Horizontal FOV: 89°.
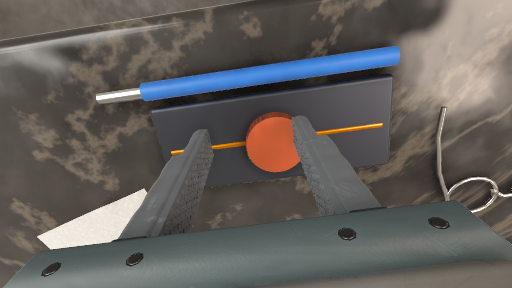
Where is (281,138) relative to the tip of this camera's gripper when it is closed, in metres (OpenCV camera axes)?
(0.026, 0.001, 0.020)

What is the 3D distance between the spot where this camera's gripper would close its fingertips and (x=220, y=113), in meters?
0.045

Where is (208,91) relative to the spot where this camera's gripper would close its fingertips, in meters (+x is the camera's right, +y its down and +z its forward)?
(-0.038, -0.040, 0.019)

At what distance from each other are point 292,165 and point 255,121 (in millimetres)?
53

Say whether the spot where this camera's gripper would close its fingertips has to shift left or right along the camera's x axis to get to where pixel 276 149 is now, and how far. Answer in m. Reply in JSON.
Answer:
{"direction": "right", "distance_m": 0.022}

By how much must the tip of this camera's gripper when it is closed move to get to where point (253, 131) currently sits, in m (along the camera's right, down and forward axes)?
(0.001, -0.005, 0.017)

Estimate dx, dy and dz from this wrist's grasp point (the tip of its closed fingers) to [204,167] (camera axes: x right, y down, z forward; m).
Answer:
(-0.032, 0.022, -0.030)

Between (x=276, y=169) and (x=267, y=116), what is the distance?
0.165 ft

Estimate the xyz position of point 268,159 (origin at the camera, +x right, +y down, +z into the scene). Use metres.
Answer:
(0.011, 0.014, 0.236)

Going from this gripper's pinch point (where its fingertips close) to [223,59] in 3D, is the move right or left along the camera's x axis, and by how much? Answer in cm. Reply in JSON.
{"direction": "left", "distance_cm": 2.5}

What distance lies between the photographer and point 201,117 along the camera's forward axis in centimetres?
23.7

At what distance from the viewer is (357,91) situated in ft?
0.752

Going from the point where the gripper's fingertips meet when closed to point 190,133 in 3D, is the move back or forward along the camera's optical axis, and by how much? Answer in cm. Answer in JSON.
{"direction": "forward", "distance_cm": 3.4}

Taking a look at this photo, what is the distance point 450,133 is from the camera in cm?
25.9

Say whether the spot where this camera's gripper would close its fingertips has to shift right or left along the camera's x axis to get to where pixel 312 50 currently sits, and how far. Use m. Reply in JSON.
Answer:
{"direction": "right", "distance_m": 0.053}

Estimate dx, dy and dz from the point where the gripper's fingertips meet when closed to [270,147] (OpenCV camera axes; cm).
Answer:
(1.6, 0.9, 2.4)

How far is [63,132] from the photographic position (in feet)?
0.831

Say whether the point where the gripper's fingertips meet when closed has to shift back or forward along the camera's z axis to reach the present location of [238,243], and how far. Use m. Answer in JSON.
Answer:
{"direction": "back", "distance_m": 0.136}

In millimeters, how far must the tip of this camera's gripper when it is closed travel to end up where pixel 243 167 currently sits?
58

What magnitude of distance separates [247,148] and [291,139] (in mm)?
40
